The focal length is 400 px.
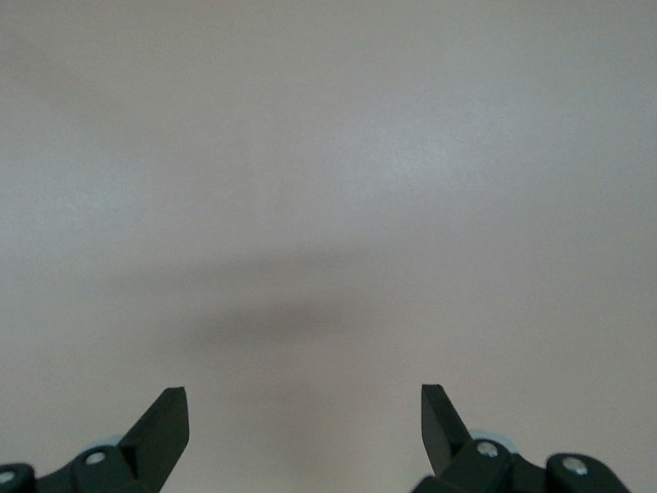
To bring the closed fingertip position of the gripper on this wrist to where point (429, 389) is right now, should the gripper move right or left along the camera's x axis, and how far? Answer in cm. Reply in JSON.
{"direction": "right", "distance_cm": 4.9}

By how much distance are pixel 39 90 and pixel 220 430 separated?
603mm

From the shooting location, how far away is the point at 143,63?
0.59 metres

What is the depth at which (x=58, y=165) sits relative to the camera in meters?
0.61

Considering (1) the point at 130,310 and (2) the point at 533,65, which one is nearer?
(2) the point at 533,65

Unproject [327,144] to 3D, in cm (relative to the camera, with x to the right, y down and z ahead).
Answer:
(-0.5, -15.2, 58.1)

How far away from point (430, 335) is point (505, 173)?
0.26 metres

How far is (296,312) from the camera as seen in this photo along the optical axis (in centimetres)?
61.6

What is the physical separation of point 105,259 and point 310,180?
351 millimetres

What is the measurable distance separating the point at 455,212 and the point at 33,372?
2.403ft

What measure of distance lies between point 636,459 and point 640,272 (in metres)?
0.29

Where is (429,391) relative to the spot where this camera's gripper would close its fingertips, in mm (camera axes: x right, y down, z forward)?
(48, -5, -13)

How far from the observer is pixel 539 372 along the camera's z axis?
59.9 centimetres

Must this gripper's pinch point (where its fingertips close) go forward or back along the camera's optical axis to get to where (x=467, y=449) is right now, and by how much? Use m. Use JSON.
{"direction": "back", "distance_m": 0.056}

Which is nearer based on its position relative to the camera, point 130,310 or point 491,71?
point 491,71

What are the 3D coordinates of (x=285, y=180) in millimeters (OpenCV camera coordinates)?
(-67, -101, 592)

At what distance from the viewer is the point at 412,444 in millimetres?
628

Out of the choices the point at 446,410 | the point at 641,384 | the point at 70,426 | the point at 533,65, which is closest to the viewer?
the point at 446,410

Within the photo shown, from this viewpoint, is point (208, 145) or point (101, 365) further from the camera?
point (101, 365)

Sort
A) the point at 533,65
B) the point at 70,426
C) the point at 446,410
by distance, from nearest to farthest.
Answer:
1. the point at 446,410
2. the point at 533,65
3. the point at 70,426

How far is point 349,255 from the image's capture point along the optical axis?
598 mm

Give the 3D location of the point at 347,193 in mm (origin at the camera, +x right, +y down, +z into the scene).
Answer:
(24, -80, 588)

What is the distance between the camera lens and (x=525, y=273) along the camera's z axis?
1.913 feet

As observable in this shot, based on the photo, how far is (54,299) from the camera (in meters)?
0.64

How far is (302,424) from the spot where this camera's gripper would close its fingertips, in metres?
0.53

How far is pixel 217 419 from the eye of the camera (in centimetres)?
64.6

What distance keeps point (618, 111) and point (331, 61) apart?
16.03 inches
